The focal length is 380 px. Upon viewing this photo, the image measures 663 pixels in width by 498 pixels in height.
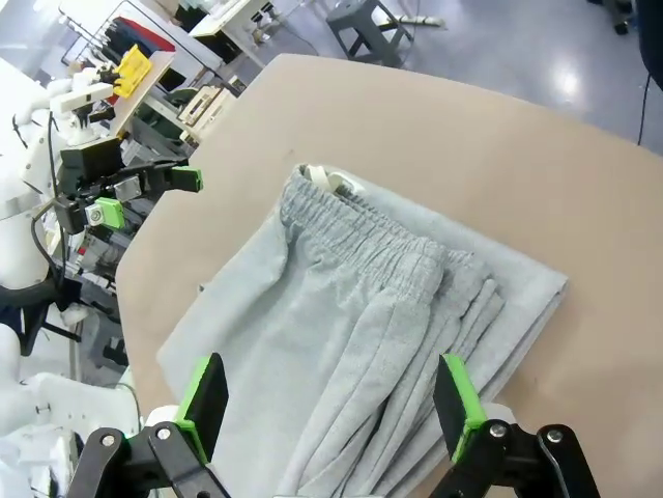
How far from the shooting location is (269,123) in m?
0.575

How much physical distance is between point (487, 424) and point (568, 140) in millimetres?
272

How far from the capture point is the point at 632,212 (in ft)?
0.683

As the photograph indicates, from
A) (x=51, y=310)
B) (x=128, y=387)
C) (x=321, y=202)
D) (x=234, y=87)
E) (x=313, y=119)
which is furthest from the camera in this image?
(x=51, y=310)

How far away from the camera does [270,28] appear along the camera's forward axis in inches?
139.61

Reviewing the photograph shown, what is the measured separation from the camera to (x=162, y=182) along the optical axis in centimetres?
35.3

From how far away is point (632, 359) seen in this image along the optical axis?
17.5cm

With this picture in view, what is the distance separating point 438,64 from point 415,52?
0.240 meters

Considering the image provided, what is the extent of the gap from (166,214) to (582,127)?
0.685 meters

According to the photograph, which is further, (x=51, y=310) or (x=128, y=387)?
(x=51, y=310)

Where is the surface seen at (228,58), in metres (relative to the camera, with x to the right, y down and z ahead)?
(-1.209, -2.340, 3.877)

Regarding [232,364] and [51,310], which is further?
[51,310]

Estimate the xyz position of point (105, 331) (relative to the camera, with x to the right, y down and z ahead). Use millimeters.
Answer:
(-1322, 426, 1895)

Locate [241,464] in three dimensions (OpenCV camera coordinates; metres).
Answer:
(-0.080, 0.184, 0.295)

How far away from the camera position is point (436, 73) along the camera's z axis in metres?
1.710

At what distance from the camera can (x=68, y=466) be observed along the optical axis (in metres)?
0.741

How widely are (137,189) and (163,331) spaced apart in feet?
0.806

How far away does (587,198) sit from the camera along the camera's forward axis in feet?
0.770

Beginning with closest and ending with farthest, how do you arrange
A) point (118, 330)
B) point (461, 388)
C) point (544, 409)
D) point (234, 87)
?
point (461, 388) → point (544, 409) → point (234, 87) → point (118, 330)

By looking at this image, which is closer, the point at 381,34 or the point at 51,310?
the point at 381,34

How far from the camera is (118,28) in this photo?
2.821m

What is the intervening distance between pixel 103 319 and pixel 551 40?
2828 millimetres

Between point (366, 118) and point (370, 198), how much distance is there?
0.137 metres
